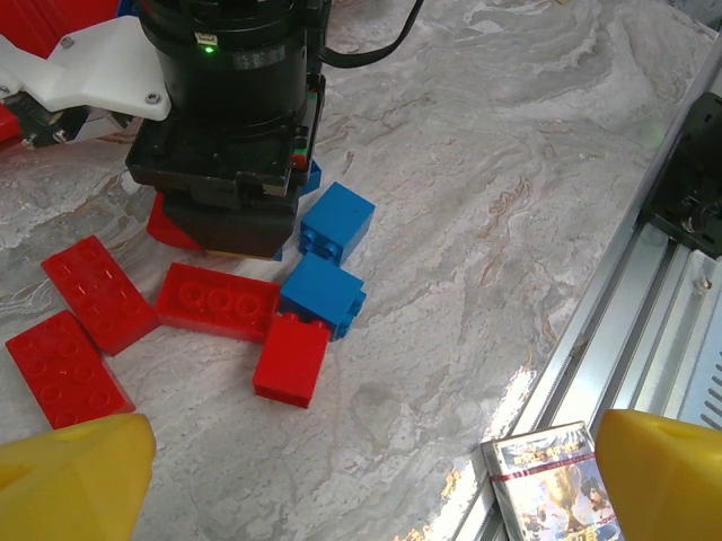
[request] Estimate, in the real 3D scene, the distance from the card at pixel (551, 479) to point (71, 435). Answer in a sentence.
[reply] distance from the card at pixel (551, 479) to point (71, 435) is roughly 23.5 centimetres
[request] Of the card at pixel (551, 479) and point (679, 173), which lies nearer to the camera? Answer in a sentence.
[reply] Between the card at pixel (551, 479) and point (679, 173), the one that comes first in depth is the card at pixel (551, 479).
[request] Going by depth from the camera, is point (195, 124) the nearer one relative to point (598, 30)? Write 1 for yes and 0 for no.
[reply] 1
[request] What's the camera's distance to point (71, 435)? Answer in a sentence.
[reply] In camera coordinates, point (71, 435) has a depth of 8.0 centimetres.
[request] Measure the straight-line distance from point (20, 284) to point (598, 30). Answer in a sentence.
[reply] The vector from point (20, 284) to point (598, 30) has a length of 57.0 centimetres.
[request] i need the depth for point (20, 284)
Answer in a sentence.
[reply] The scene depth at point (20, 284) is 25.5 centimetres.
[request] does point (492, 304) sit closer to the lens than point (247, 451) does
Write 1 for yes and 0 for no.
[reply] 0
